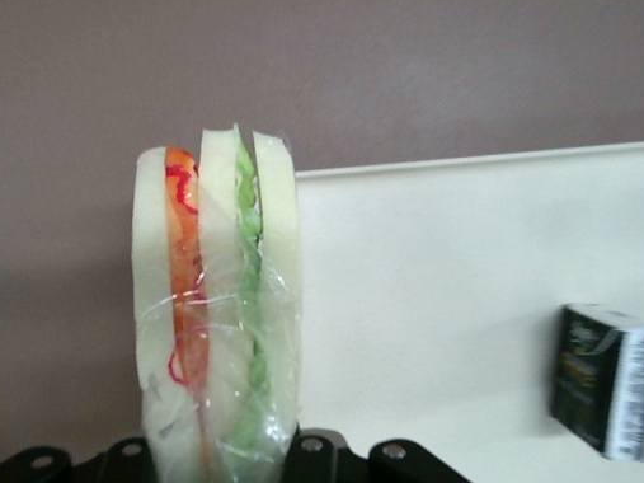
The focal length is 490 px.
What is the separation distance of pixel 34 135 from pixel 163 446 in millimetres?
232

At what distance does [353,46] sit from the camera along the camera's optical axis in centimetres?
28.4

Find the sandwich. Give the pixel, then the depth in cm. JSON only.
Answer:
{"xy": [216, 328], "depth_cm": 11.3}

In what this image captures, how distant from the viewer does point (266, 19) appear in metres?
0.28

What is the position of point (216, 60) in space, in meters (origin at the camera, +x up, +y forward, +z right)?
(0.102, 0.276, -0.060)

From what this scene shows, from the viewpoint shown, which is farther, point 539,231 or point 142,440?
point 539,231

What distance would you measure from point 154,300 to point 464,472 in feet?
0.92

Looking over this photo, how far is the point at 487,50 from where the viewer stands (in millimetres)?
292

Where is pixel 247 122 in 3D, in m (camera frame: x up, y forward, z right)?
(0.068, 0.282, -0.043)

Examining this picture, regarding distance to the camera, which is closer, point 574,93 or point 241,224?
point 241,224

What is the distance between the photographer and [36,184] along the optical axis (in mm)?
272

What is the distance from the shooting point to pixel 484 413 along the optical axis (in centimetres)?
31.9

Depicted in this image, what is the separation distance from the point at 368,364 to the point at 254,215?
0.671 feet

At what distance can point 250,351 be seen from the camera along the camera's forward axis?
11.4 cm

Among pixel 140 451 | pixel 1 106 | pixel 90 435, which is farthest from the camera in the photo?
pixel 90 435

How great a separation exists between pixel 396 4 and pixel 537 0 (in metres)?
0.08

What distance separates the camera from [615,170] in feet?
1.01

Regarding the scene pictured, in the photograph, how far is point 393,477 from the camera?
0.11 metres
